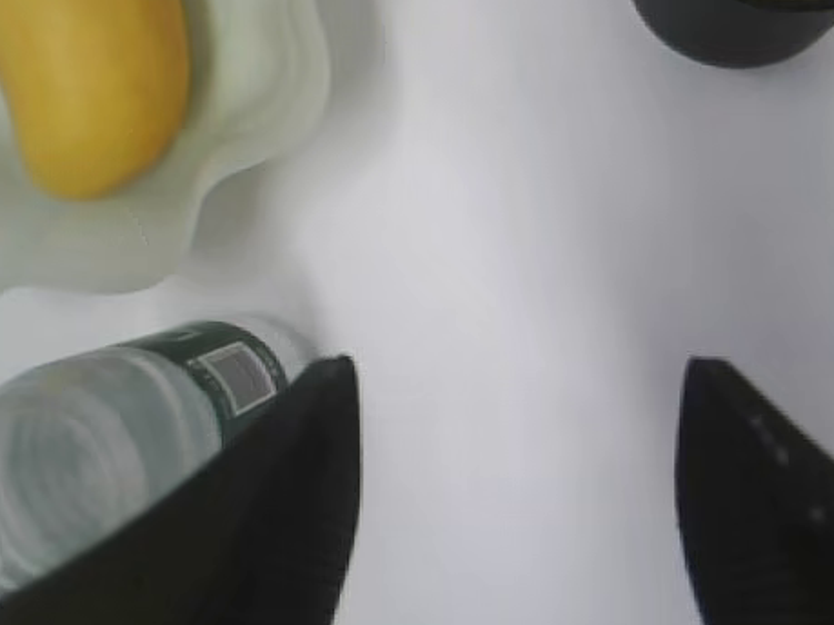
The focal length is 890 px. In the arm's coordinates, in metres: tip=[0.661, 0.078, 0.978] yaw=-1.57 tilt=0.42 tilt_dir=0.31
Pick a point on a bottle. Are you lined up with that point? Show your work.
Bottle: pixel (59, 456)
Going straight down, the gripper lands at: (582, 297)
Offset right in the picture ≈ -0.111 m
Offset up in the picture ≈ -0.025 m
Picture right, in the arm's axes = (cos(yaw), sin(yaw)) = (cos(-1.57), sin(-1.57)) = (0.001, -1.000)
Picture up, in the arm's axes = (-sin(yaw), cos(yaw)) = (1.000, 0.001)
Move = offset right × picture right + offset up × picture up = -0.111 × (0.001, -1.000) + (-0.025) × (1.000, 0.001) = (-0.025, 0.111) m
Target = tip + move = (0.661, 0.078) + (-0.025, 0.111) = (0.636, 0.189) m
Length of the move = √((-0.025)² + 0.111²) = 0.114 m
Lined up (within 0.02 m)? 0.114 ≥ 0.02, so no
